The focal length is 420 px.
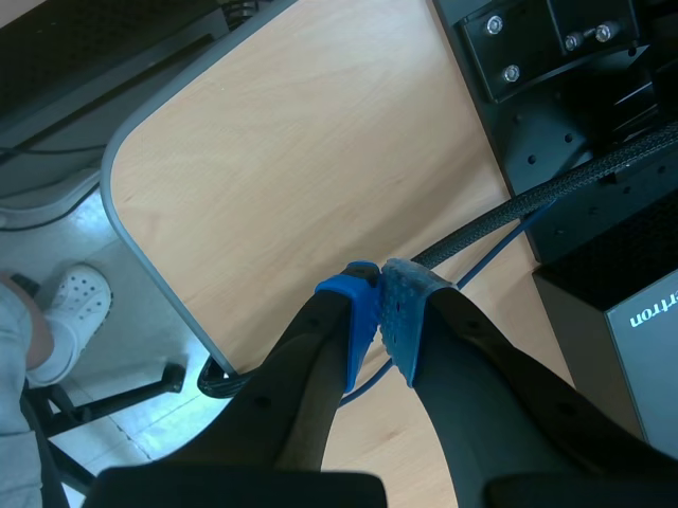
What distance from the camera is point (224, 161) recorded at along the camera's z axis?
0.840ft

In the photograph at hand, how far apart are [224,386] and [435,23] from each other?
0.279 m

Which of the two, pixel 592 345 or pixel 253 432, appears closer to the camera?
pixel 253 432

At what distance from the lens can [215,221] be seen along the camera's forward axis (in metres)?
0.267

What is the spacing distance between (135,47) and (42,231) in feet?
2.211

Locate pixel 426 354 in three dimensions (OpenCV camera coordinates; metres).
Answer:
(0.021, 0.023, 0.103)

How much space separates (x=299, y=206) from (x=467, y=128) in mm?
125

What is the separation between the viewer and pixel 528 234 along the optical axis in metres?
0.308

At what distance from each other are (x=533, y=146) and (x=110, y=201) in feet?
0.911

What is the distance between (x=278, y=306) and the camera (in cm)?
29.1

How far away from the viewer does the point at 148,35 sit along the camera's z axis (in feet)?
1.263

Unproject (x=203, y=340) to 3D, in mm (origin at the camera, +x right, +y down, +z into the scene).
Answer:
(-97, 55, 291)

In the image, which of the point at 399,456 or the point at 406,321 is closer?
the point at 406,321

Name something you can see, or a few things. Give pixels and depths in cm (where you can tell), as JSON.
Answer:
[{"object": "white shoe", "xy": [79, 296], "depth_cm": 90.8}, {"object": "black cable", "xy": [509, 212]}]

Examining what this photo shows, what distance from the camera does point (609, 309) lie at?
250mm

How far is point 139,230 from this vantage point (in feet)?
0.853

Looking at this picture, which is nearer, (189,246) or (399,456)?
(189,246)

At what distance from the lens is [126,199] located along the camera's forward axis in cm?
25.2
